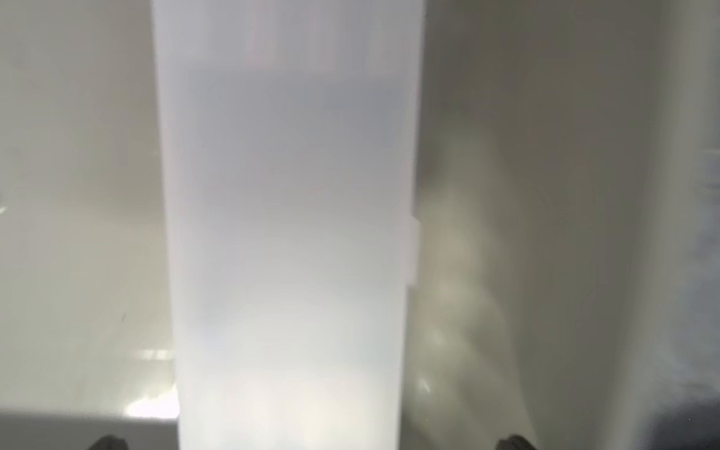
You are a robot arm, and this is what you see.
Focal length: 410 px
- range to point (681, 280) (inches): 6.1
- Euclidean distance point (681, 280) to point (655, 321) (inches): 0.6
- shallower of point (114, 232) and point (655, 321): point (114, 232)
- how much farther point (138, 413) is than point (42, 173) (inches): 0.9
- point (110, 417) distance from lens (inches): 5.6
- range to point (7, 73) (inches): 4.5
